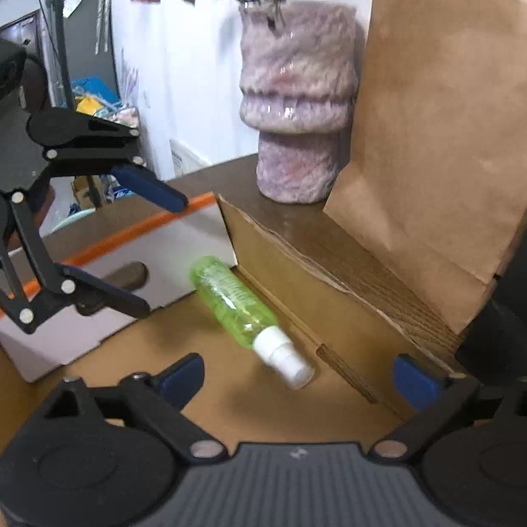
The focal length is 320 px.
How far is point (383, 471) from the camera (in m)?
0.048
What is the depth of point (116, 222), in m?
0.352
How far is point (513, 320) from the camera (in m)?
0.173
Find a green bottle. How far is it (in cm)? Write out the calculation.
Position in the image: (248, 320)
Edges: (235, 338), (267, 307)
Apparent size = sqrt((267 - 235)^2 + (338 - 307)^2) = 45 px
True size ≈ 3.2 cm
Depth = focal length * true size / apparent size = 320 * 3.2 / 45 = 22.8 cm
